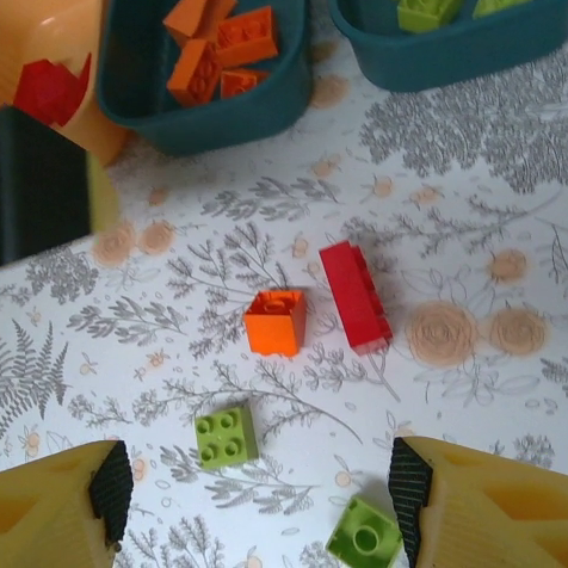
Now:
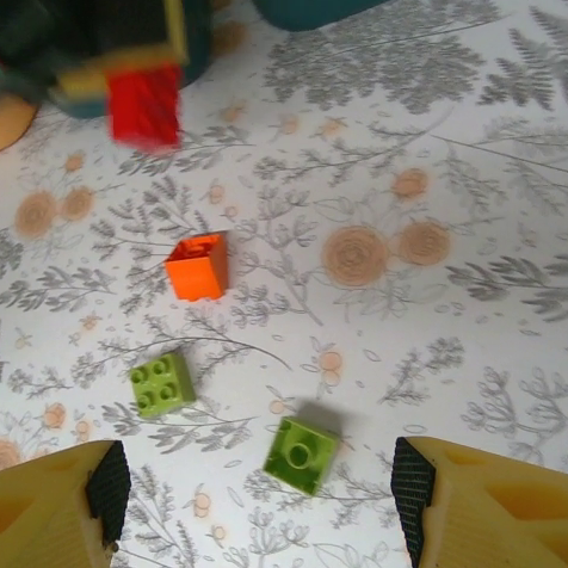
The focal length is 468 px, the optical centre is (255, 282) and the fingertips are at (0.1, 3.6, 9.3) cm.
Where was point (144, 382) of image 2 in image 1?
[210, 433]
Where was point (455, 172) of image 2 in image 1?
[559, 259]
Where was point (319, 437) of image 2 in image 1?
[389, 523]
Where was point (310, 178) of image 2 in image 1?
[400, 245]
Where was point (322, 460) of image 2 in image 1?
[390, 548]
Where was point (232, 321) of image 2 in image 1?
[303, 381]
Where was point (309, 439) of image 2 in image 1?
[376, 522]
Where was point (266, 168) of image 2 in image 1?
[354, 229]
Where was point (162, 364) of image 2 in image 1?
[230, 418]
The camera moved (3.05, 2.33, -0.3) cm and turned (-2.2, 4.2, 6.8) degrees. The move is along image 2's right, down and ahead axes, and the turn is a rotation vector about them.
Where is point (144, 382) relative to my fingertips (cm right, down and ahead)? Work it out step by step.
Same point in image 1: (210, 433)
Lens distortion: small
Corrected for the turn = (210, 433) rotated by (2.2, -4.2, -6.8) degrees = (193, 421)
Shift in x = 193 − 144 = 49 px
Pixels from centre = 193 − 255 = -62 px
Depth = (focal length × move right − pixels from centre × move ahead) / shift = (468 × 3.05 − (-62) × (-0.3)) / 49 = (1427.4 − 18.6) / 49 = 1408.8 / 49 = 28.8 cm
Right of the camera = (x − centre x) × depth / focal length = (144 − 255) × 28.8 / 468 = -6.8 cm
Down from the camera = (y − centre y) × depth / focal length = (382 − 282) × 28.8 / 468 = 6.2 cm
From the fingertips = (right, down, depth) − fingertips = (-6.8, 6.2, 28.8) − (0.1, 3.6, 9.3) = (-6.9, 2.6, 19.5) cm
Between the fingers? no
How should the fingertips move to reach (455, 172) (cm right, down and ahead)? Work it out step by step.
Same point in image 1: (559, 259)
Lens distortion: small
Corrected for the turn = (559, 259) rotated by (2.2, -4.2, -6.8) degrees = (508, 210)
Shift in x = 508 − 455 = 53 px
Pixels from centre = 508 − 255 = 253 px
Depth = (focal length × move right − pixels from centre × move ahead) / shift = (468 × 3.05 − 253 × (-0.3)) / 53 = (1427.4 − (-75.9)) / 53 = 1503.3 / 53 = 28.4 cm
Right of the camera ≈ 12.3 cm
Down from the camera ≈ -6.8 cm
From the fingertips = (right, down, depth) − fingertips = (12.3, -6.8, 28.4) − (0.1, 3.6, 9.3) = (12.2, -10.4, 19.1) cm
Between the fingers? no
